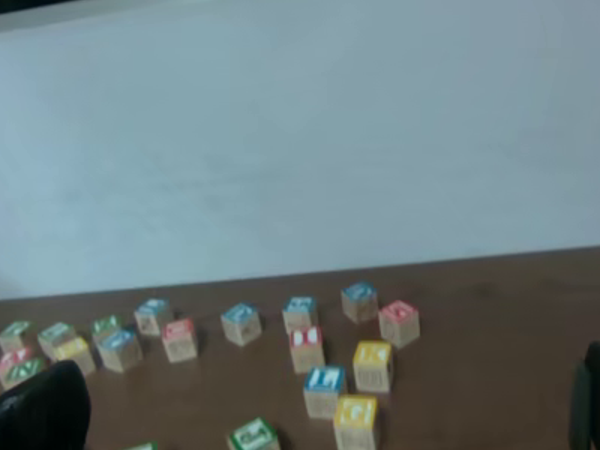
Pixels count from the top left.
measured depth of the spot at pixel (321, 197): 0.609 m.
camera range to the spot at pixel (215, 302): 0.623 m.
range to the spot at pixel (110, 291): 0.704 m.
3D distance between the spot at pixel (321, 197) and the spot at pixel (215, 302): 0.189 m.
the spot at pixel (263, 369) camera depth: 0.482 m.
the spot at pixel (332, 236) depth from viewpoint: 0.630 m.
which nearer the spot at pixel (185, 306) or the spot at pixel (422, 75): The spot at pixel (422, 75).
